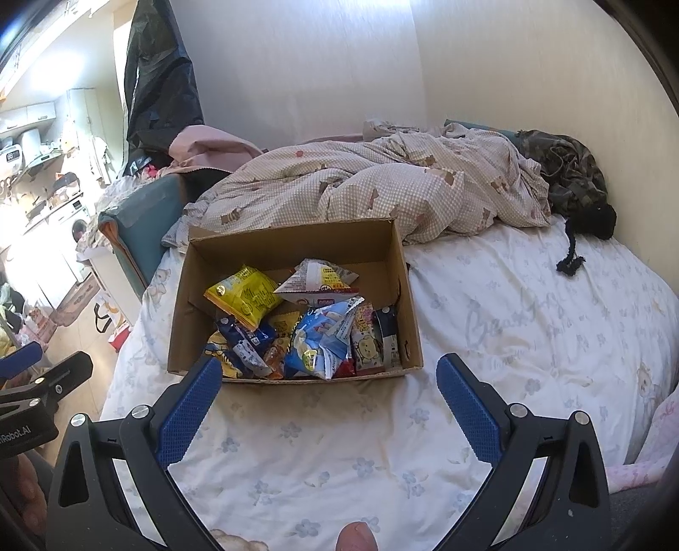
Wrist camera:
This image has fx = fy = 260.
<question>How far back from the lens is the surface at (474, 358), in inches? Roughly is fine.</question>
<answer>12 inches.</answer>
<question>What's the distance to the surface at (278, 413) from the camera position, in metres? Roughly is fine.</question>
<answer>0.29 metres.</answer>
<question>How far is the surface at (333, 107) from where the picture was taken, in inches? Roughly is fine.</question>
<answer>56 inches.</answer>
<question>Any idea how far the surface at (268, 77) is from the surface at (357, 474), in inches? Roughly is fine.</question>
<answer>73 inches.</answer>
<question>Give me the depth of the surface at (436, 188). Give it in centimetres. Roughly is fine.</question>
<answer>47 centimetres.</answer>
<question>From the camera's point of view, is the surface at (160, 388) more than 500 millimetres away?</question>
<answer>No.</answer>
